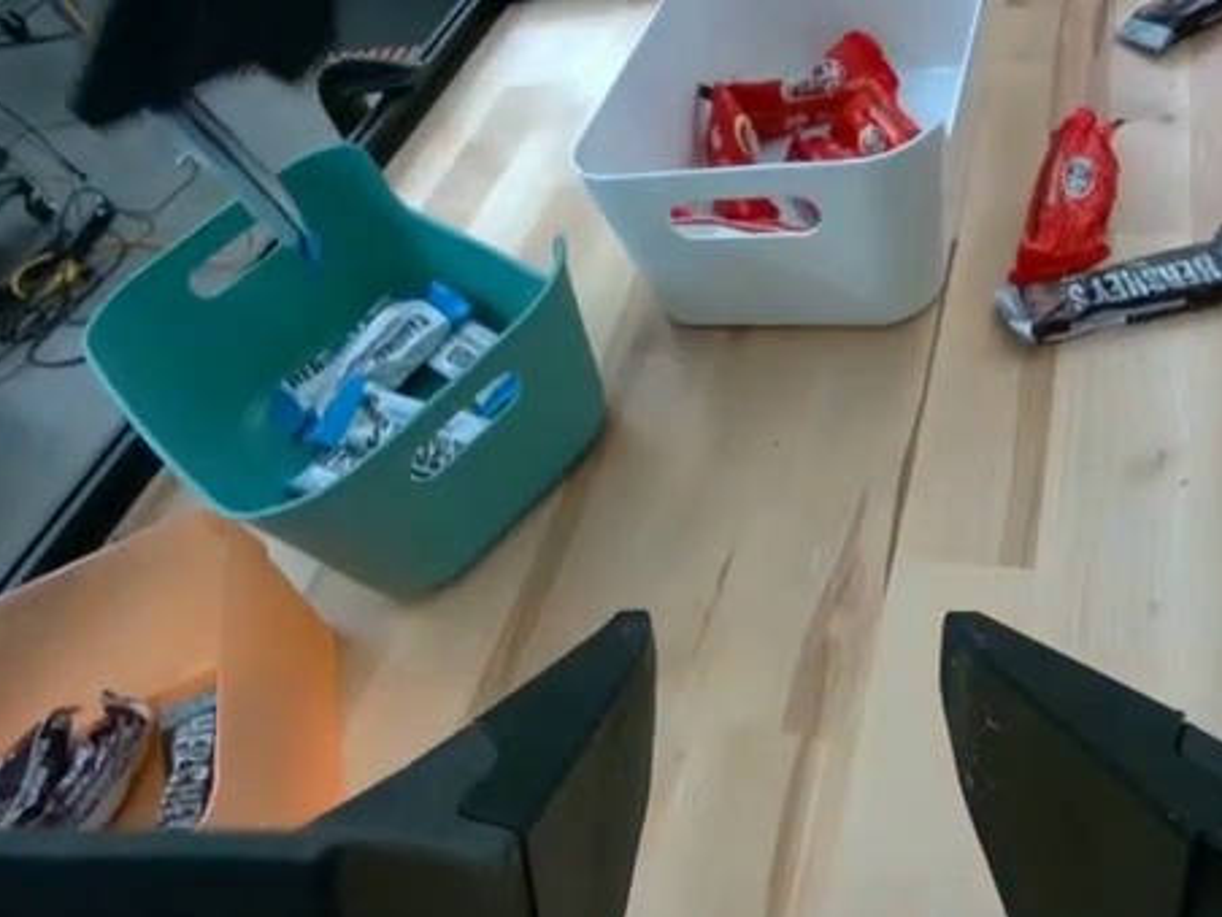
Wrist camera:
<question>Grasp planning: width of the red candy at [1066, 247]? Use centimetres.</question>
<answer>~3.0 centimetres</answer>
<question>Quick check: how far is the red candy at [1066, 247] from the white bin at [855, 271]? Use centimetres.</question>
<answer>~7.9 centimetres</answer>
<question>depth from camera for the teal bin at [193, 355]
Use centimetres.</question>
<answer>~39.2 centimetres</answer>
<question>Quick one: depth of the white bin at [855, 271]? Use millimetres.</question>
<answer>~320 millimetres</answer>
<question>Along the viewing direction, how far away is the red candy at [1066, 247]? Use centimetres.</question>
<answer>~32.3 centimetres</answer>
